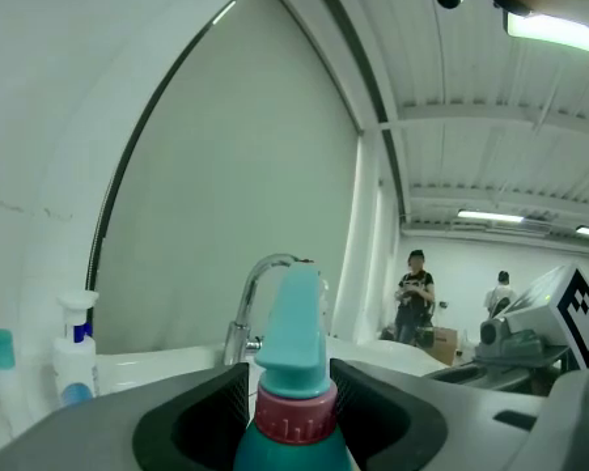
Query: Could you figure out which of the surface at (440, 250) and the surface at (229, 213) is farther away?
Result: The surface at (440, 250)
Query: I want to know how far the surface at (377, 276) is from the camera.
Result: 2.557 m
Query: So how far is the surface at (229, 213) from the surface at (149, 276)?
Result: 0.321 m
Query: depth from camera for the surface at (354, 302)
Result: 1.519 m
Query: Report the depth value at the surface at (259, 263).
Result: 0.368 m
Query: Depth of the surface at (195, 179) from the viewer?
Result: 0.536 m
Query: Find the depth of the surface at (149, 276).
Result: 0.423 m
